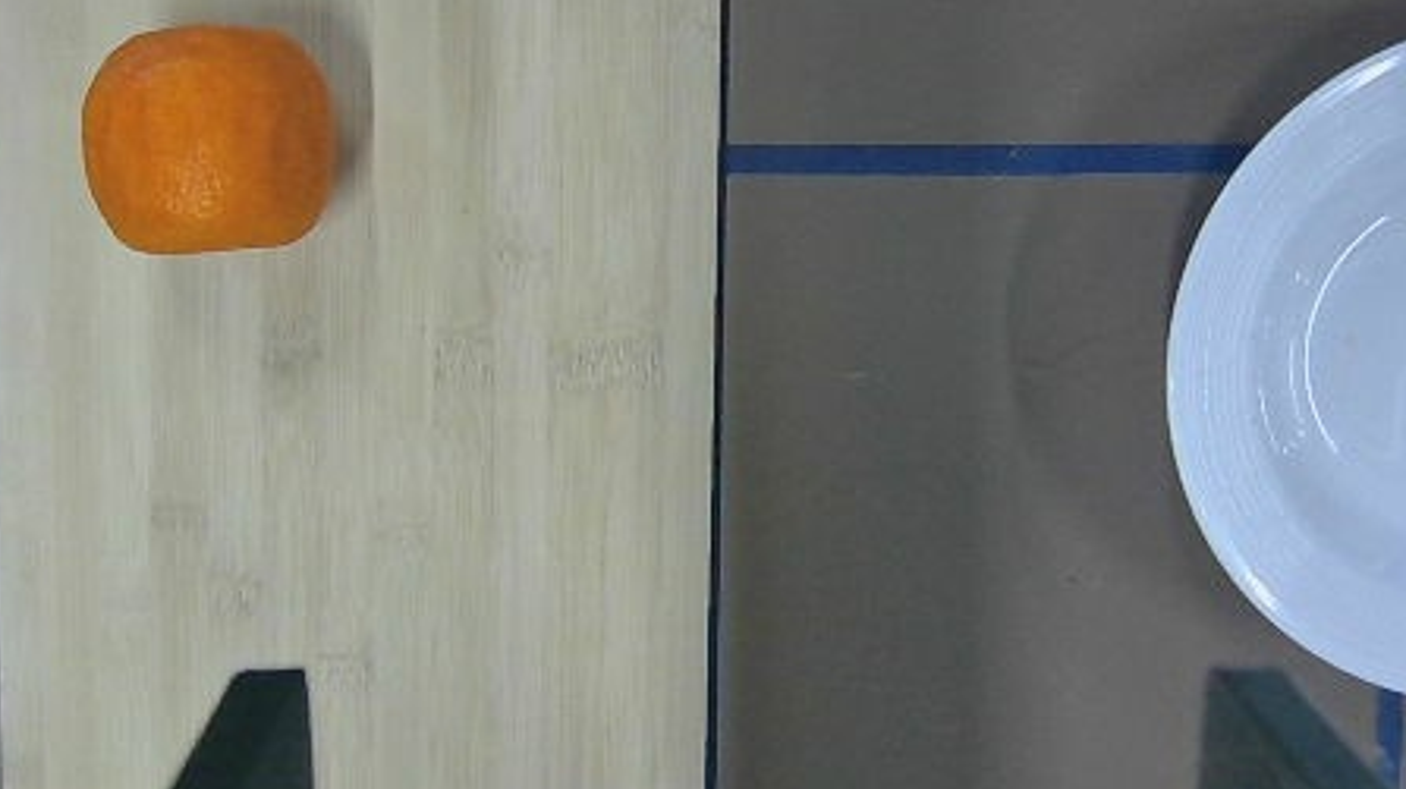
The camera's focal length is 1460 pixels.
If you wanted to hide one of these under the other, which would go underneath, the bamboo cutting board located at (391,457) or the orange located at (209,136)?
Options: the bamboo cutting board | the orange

the orange

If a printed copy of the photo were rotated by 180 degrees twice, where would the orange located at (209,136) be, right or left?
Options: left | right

left

